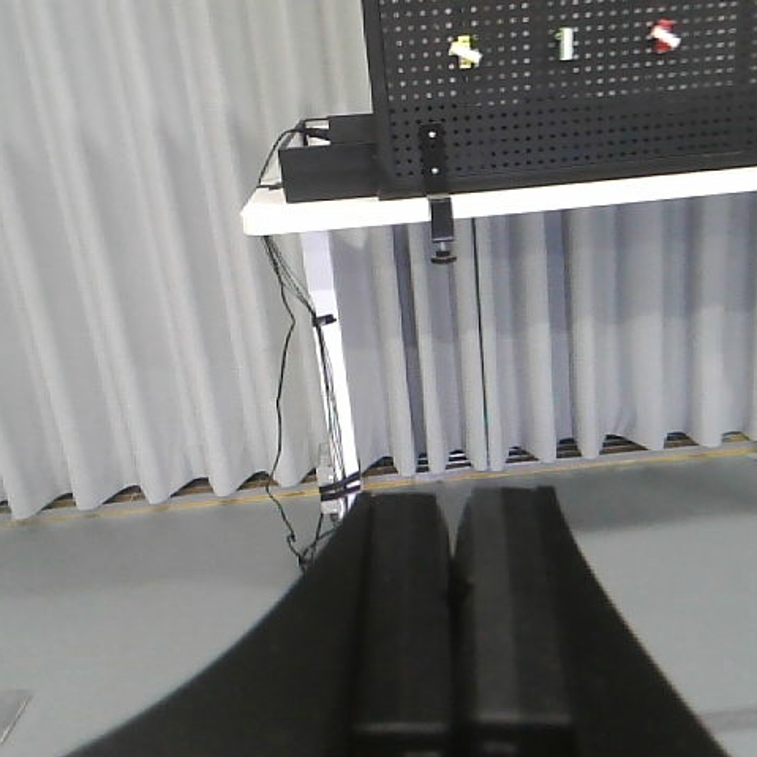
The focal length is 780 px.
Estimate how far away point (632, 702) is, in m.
0.073
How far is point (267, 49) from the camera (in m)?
1.632
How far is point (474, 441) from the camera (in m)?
1.927
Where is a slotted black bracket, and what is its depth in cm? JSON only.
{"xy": [430, 133], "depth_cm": 100.2}
